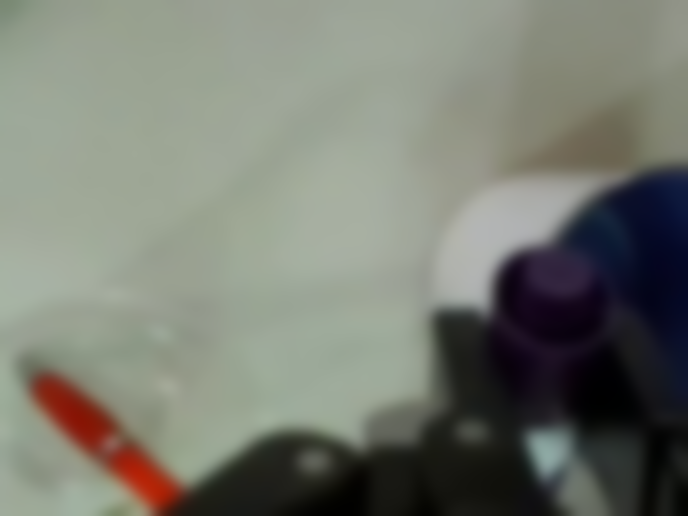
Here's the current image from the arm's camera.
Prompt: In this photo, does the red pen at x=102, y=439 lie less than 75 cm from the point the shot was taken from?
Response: yep

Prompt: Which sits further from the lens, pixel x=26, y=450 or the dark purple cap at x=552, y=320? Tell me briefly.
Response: Pixel x=26, y=450 is further.

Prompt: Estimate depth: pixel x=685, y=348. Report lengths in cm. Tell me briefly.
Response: Roughly 39.0 cm from the viewpoint.

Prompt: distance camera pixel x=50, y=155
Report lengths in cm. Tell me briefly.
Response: 35.6 cm.

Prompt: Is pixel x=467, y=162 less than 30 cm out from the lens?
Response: nope

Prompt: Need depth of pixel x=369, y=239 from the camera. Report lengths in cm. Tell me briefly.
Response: Estimated at 39.3 cm.

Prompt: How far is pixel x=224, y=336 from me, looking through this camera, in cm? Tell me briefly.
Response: About 38.0 cm.

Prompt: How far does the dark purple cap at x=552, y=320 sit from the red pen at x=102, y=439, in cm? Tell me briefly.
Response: Best guess: 20.1 cm.

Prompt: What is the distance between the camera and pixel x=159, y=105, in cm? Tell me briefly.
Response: 36.5 cm.

